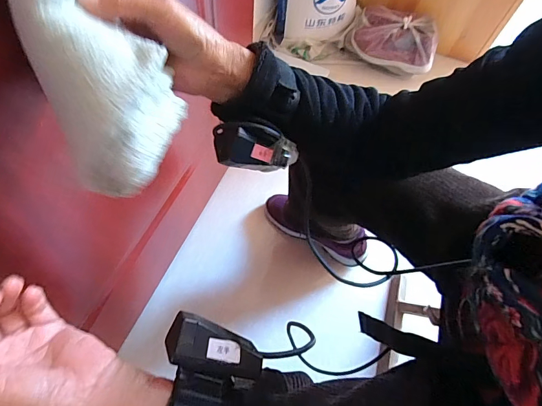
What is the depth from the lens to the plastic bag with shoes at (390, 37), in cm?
114.5
